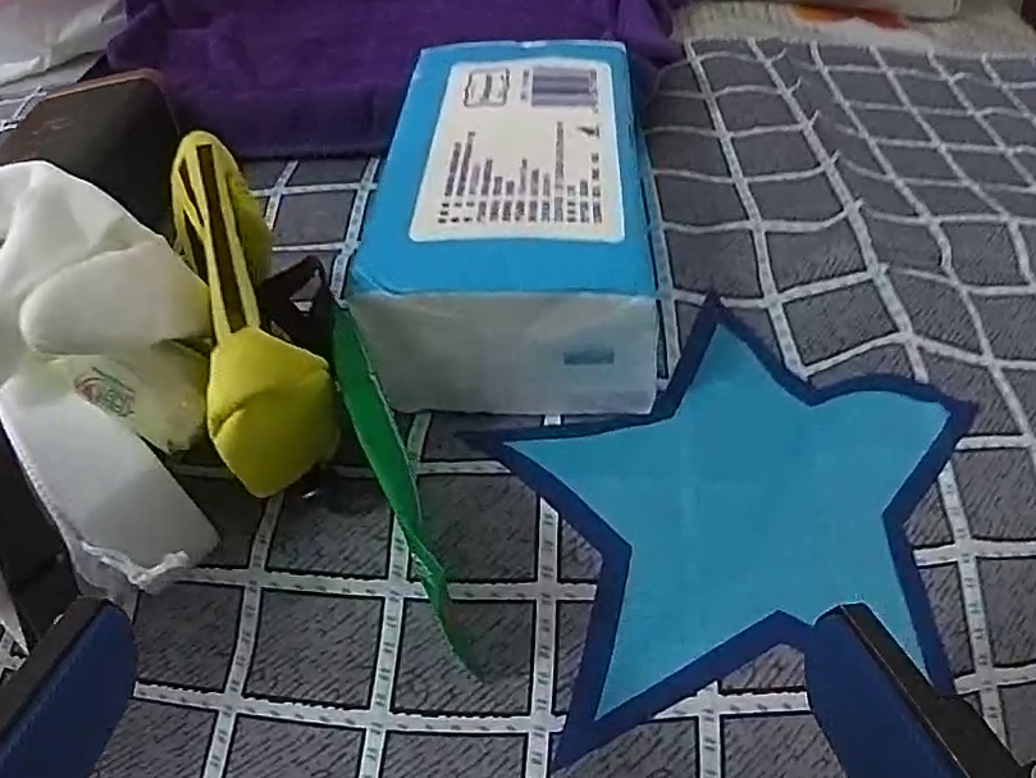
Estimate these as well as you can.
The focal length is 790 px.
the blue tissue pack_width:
87 millimetres
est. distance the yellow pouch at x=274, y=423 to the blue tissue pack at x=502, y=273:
75 millimetres
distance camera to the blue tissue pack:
219 millimetres
